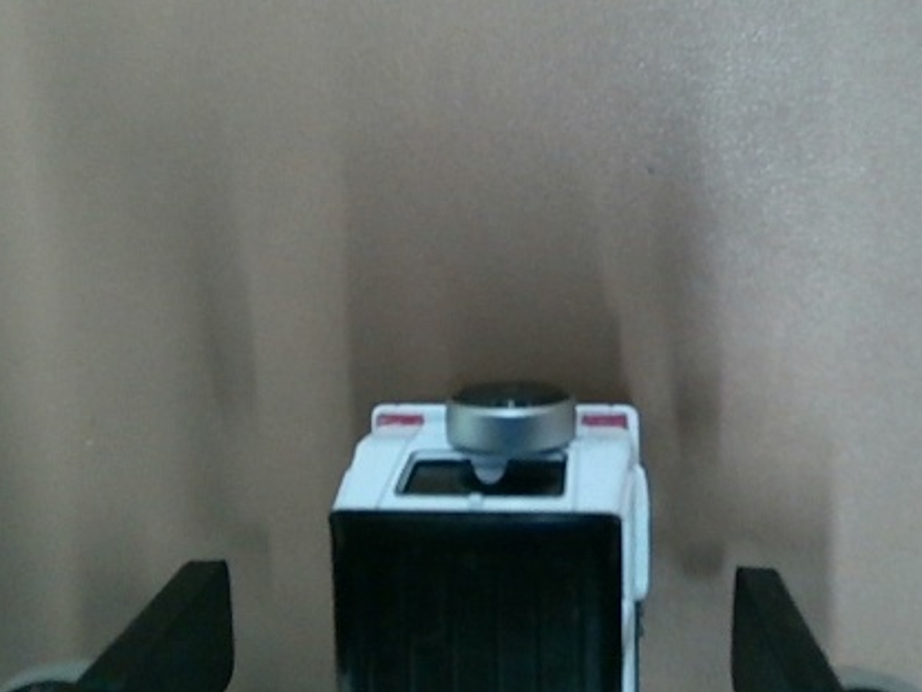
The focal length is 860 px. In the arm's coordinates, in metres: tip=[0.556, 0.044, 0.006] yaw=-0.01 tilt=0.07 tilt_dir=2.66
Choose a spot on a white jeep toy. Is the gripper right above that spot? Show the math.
White jeep toy: pixel (491, 640)
Spot straight below the gripper: (490, 589)
Error right in the image ≈ 0.005 m
Error up in the image ≈ 0.009 m (as if seen from straight overhead; perspective puts the point's pixel below the landing spot)
Image right, in the arm's axes = (cos(yaw), sin(yaw)) = (cos(-0.01), sin(-0.01)) = (1.000, -0.010)
Image up, in the arm's axes = (-sin(yaw), cos(yaw)) = (0.010, 1.000)
Move = error right * image right + error up * image up = 0.005 * (1.000, -0.010) + 0.009 * (0.010, 1.000) = (0.005, 0.009) m
Target = tip + move = (0.556, 0.044) + (0.005, 0.009) = (0.561, 0.053) m
Length of the move = sqrt(0.005^2 + 0.009^2) = 0.010 m
Lined up (within 0.02 m)? 0.010 < 0.02, so yes
